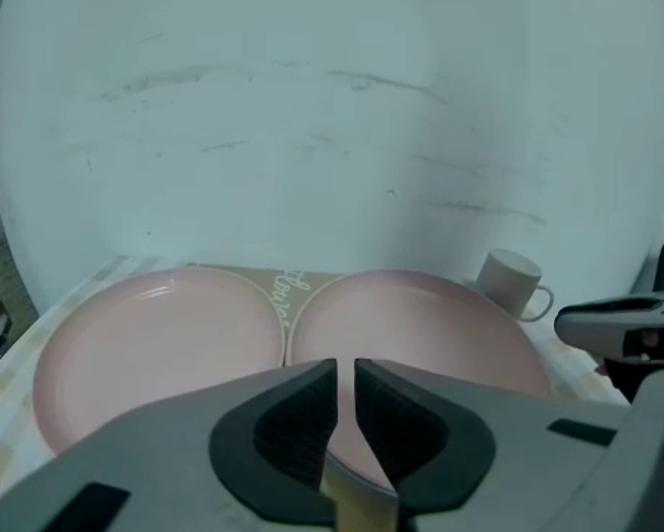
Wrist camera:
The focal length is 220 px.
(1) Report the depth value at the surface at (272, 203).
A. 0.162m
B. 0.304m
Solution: B. 0.304m
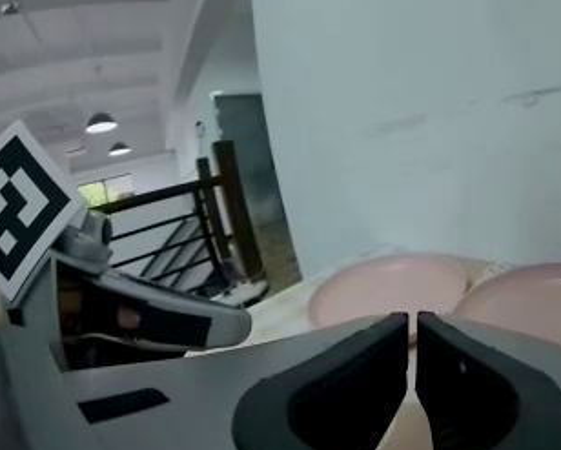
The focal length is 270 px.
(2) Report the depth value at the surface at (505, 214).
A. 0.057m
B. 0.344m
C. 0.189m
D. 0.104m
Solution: B. 0.344m
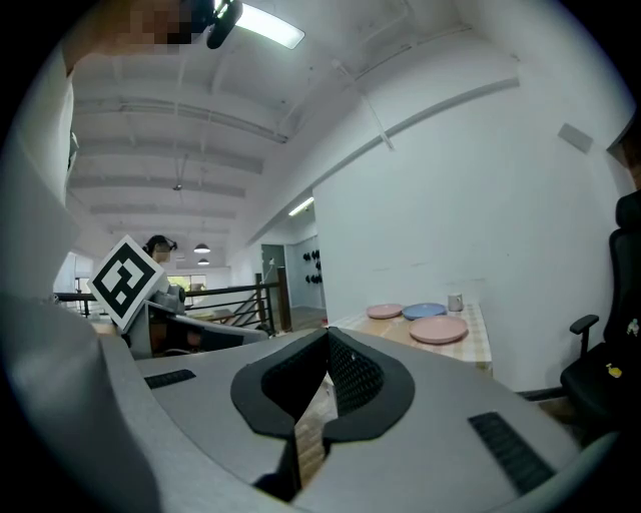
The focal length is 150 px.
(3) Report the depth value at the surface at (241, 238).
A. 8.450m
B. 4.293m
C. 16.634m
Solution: B. 4.293m
